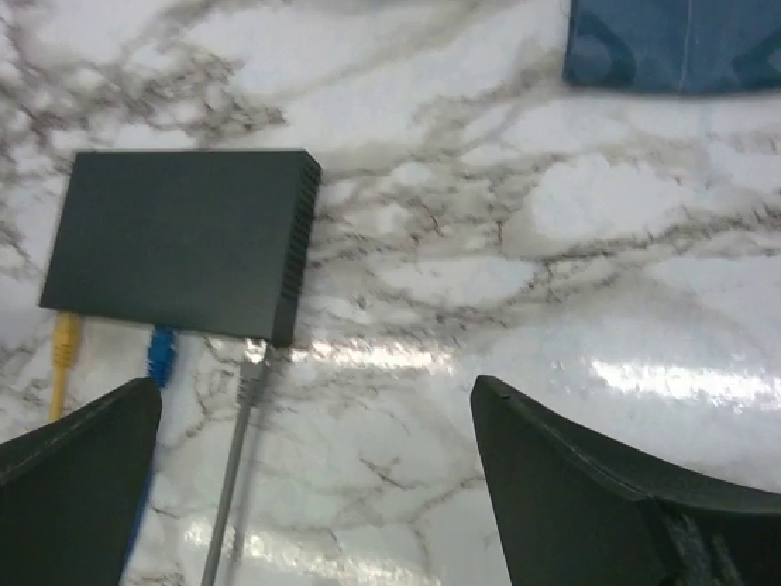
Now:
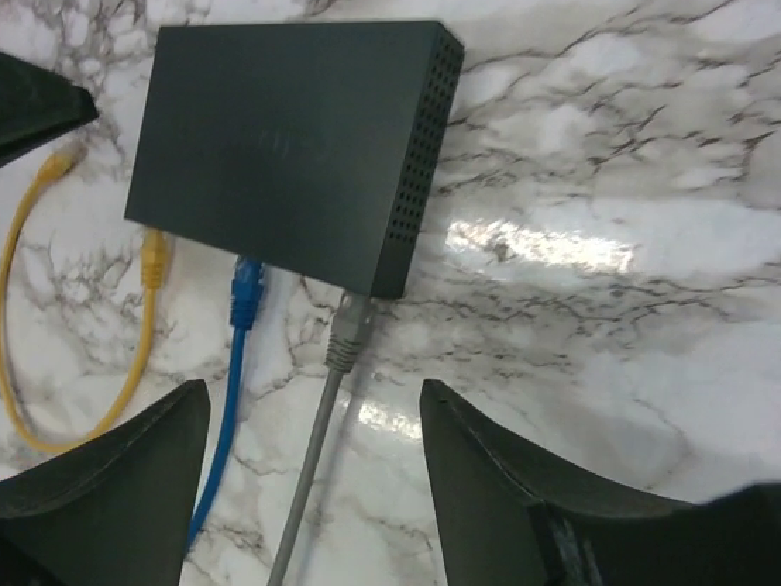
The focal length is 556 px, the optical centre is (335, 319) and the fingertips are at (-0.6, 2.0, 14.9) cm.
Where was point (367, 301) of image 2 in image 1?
[267, 347]
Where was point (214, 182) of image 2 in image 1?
[131, 268]
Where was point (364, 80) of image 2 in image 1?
[255, 189]
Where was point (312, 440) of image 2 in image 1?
[227, 471]
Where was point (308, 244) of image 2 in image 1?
[216, 308]
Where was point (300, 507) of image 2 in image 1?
[220, 536]
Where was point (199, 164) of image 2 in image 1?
[116, 255]
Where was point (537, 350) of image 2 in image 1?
[395, 366]
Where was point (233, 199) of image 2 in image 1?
[149, 280]
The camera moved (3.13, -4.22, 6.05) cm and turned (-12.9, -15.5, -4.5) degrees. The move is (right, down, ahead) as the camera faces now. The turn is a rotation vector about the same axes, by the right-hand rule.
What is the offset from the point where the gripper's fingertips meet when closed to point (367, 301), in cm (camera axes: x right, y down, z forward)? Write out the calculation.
In image 1: (267, 347)
Lens distortion: small
Without the rotation = (267, 347) rotated by (12.9, 15.5, 4.5) degrees = (422, 220)
Shift in y = 220 - 301 = -81 px
Pixels from centre = 220 - 319 = -99 px
Depth = (focal length * move down - pixels from centre * move ahead) / shift = (556 * (-4.22) - (-99) * 6.05) / (-81) = (-2346.32 - (-598.95)) / (-81) = -1747.37 / (-81) = 21.6 cm
Right of the camera = (x - centre x) * depth / focal length = (367 - 335) * 21.6 / 556 = 1.2 cm
Down from the camera = (y - centre y) * depth / focal length = (301 - 319) * 21.6 / 556 = -0.7 cm
From the fingertips = (right, down, depth) - fingertips = (1.2, -0.7, 21.6) - (-0.6, 2.0, 14.9) = (1.8, -2.7, 6.7) cm
Between the fingers? no
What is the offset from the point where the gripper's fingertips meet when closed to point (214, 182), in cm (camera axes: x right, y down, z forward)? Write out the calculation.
In image 1: (131, 268)
Lens distortion: small
Without the rotation = (131, 268) rotated by (12.9, 15.5, 4.5) degrees = (294, 133)
Shift in x = 294 - 214 = 80 px
Pixels from centre = 294 - 335 = -41 px
Depth = (focal length * move right - pixels from centre * move ahead) / shift = (556 * 3.13 - (-41) * 6.05) / 80 = (1740.28 - (-248.05)) / 80 = 1988.33 / 80 = 24.9 cm
Right of the camera = (x - centre x) * depth / focal length = (214 - 335) * 24.9 / 556 = -5.4 cm
Down from the camera = (y - centre y) * depth / focal length = (182 - 319) * 24.9 / 556 = -6.1 cm
From the fingertips = (right, down, depth) - fingertips = (-5.4, -6.1, 24.9) - (-0.6, 2.0, 14.9) = (-4.8, -8.1, 10.0) cm
Between the fingers? no
